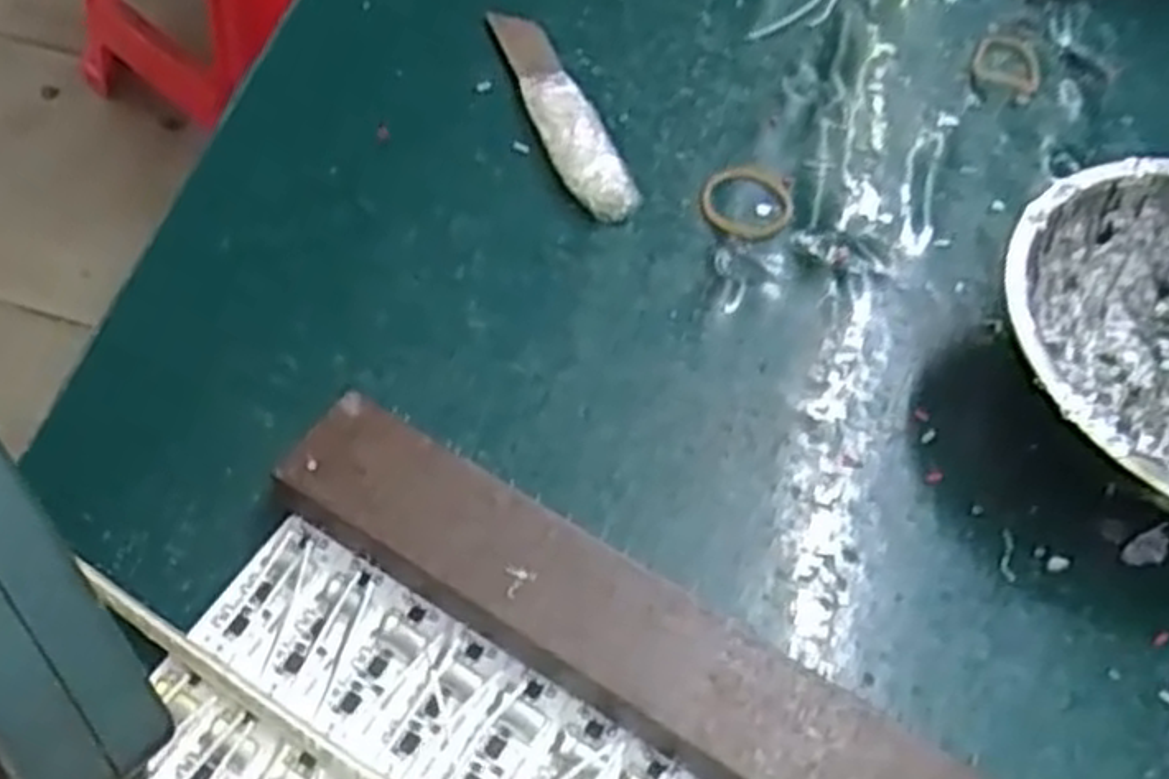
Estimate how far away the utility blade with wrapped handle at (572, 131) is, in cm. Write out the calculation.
Edge pixels: (509, 15), (618, 222)
Physical span ≈ 8.1 cm
Span in the image = √((618 - 509)² + (222 - 15)²) = 234 px
Focal length ≈ 1120 px
Distance = focal length × physical span / span in the image = 1120 × 8.1 / 234 = 38.8 cm
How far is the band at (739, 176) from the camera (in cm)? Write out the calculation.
Edge pixels: (699, 203), (794, 203)
Physical span ≈ 3.1 cm
Span in the image = 794 - 699 = 95 px
Distance = focal length × physical span / span in the image = 1120 × 3.1 / 95 = 36.5 cm
